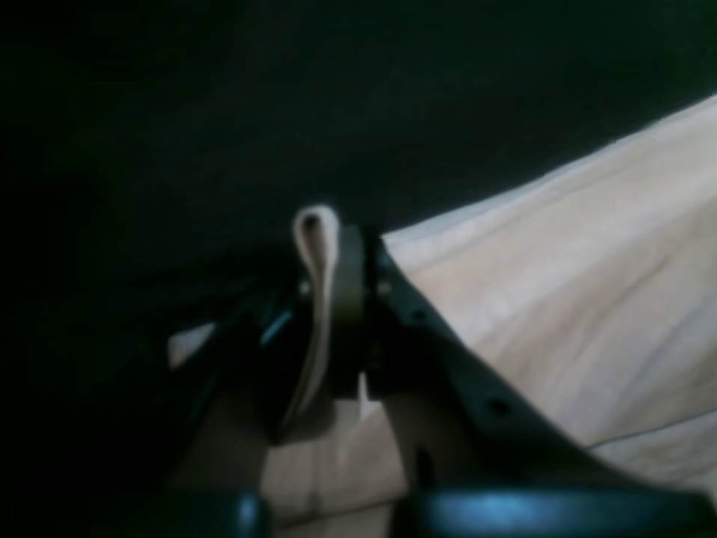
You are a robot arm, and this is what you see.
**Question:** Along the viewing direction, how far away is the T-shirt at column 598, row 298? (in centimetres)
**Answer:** Maybe 21.7 centimetres.

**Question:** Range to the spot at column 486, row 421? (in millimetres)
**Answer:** Roughly 59 millimetres from the viewpoint.

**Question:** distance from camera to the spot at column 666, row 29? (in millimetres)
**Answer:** Roughly 262 millimetres from the viewpoint.

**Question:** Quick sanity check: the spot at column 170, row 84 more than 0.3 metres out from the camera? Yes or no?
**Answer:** No

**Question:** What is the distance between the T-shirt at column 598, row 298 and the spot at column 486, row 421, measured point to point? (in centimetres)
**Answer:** Estimated: 19.0 centimetres.

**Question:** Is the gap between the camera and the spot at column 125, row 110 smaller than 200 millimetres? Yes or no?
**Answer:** Yes

